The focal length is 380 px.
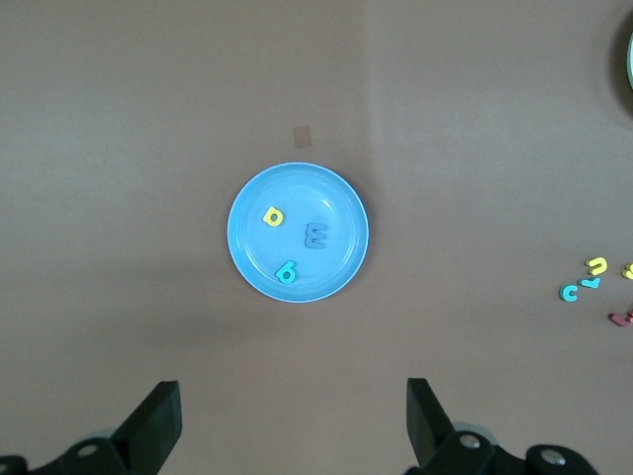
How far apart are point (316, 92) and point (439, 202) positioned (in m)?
0.235

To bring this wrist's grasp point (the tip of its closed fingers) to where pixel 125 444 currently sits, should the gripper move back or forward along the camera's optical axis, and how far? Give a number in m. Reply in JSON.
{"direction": "back", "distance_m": 0.052}

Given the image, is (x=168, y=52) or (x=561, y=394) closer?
(x=168, y=52)

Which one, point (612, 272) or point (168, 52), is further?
point (612, 272)

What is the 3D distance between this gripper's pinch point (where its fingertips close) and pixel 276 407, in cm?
47.5

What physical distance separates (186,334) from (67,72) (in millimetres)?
411

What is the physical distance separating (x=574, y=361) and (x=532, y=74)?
43.2cm

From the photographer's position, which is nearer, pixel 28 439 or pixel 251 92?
pixel 251 92

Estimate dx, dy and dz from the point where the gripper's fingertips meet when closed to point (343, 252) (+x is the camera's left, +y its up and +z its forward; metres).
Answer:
(-0.045, 0.046, 0.393)

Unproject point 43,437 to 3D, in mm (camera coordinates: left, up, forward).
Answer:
(436, -309, 600)

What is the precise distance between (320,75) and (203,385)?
49.2 cm

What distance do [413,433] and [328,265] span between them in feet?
1.388

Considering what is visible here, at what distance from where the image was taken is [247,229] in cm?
55.0

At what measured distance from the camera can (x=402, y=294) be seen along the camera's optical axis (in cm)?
57.1

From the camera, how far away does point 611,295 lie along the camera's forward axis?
0.571 metres

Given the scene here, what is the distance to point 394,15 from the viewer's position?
52.4 cm

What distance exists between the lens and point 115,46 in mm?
529

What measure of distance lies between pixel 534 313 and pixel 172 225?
55.6 centimetres

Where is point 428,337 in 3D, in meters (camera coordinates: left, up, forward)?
(-0.165, -0.145, 0.579)

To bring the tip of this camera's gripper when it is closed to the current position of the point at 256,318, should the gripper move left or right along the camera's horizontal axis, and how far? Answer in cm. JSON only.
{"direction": "left", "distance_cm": 8.4}

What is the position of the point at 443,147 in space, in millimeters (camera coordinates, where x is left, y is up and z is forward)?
(-177, 134, 546)

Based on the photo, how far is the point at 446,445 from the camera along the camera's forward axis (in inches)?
4.10

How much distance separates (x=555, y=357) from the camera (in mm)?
583

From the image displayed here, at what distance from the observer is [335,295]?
57.2cm

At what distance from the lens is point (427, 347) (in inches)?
22.88
